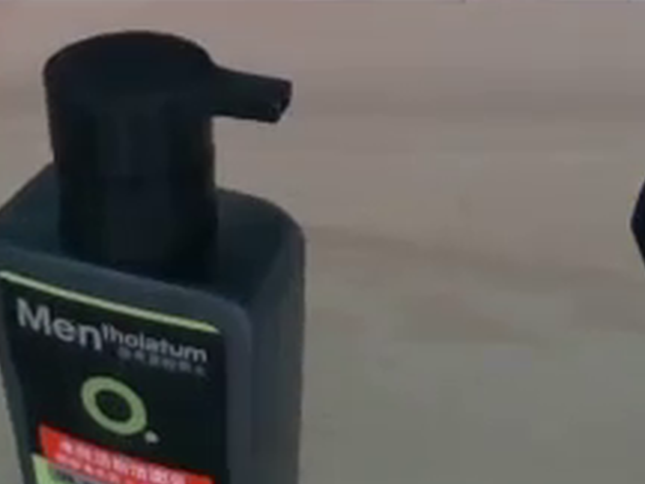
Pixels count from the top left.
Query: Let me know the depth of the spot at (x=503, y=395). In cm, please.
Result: around 30.8cm
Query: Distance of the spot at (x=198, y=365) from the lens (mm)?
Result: around 197mm
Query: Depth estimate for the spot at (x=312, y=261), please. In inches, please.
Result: around 14.0in
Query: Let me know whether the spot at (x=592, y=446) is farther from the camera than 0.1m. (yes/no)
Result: yes
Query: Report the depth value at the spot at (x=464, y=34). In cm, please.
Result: around 51.9cm
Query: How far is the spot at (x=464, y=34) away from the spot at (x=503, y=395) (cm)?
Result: around 26.2cm
